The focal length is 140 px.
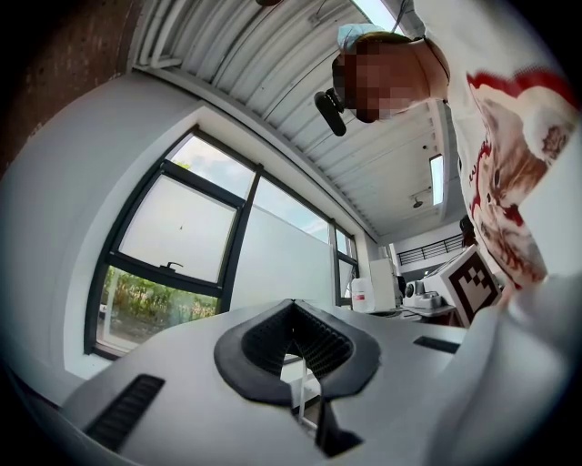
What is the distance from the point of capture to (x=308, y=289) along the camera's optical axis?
1.735 metres

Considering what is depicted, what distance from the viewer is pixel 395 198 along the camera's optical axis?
2.546 meters

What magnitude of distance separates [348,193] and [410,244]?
5.329 meters

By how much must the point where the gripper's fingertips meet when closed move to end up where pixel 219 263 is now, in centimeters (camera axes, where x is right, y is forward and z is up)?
(-60.3, 93.8, -20.9)

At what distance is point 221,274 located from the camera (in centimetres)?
99.7

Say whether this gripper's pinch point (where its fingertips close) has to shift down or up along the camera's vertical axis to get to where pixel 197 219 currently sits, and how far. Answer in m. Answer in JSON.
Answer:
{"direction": "up", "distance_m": 0.155}

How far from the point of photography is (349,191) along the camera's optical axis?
8.260ft

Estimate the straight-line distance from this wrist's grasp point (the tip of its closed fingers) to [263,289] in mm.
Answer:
1313

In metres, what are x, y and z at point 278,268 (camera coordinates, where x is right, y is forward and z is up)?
(-0.141, 1.495, -0.414)

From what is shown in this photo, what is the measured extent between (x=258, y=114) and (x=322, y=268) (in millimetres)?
2333

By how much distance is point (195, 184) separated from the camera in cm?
102.5

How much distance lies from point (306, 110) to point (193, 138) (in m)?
1.351

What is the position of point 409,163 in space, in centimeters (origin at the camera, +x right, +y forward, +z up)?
(198.3, 173.2, 115.1)

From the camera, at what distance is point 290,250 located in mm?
1720

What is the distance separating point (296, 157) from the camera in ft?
5.538

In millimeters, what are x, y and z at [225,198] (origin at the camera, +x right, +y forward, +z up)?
(-626, 1203, 313)

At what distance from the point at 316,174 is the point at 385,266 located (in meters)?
2.291

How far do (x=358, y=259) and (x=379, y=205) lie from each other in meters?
1.367

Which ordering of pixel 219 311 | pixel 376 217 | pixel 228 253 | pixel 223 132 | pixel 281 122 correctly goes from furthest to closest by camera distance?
pixel 376 217
pixel 281 122
pixel 223 132
pixel 228 253
pixel 219 311

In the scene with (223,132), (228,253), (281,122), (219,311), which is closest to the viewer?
(219,311)

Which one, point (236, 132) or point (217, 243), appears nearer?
point (217, 243)

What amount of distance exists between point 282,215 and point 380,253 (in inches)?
161.55

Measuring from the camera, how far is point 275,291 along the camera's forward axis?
136.8 centimetres

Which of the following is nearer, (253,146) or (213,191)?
(213,191)

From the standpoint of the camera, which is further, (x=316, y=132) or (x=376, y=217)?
(x=376, y=217)

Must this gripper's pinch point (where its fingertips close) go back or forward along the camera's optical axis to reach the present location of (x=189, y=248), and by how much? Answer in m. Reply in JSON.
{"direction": "forward", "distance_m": 0.801}

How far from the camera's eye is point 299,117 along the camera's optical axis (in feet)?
4.561
